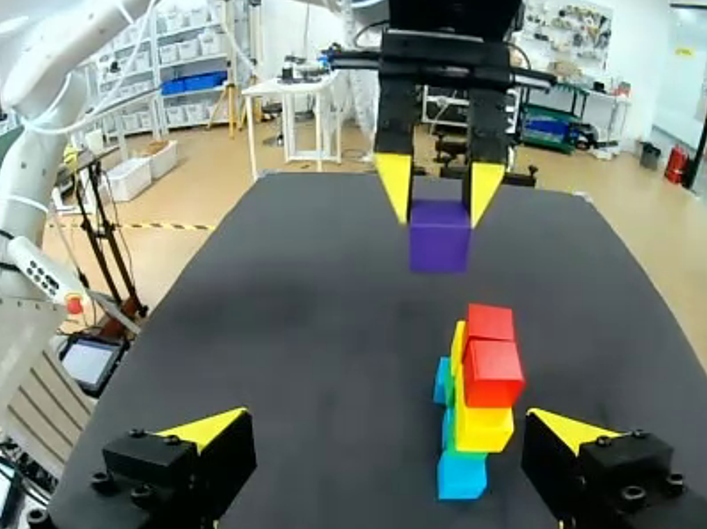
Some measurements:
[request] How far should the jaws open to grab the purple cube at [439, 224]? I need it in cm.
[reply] 3.0 centimeters
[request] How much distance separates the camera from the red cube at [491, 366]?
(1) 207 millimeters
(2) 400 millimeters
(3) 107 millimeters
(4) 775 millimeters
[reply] 1
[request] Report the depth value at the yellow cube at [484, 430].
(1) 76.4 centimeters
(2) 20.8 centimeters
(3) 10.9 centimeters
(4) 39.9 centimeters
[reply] 2
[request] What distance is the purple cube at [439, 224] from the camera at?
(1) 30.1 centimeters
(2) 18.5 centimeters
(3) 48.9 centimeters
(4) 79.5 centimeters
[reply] 2
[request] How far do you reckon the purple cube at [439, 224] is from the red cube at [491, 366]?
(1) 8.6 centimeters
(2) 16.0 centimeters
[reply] 1
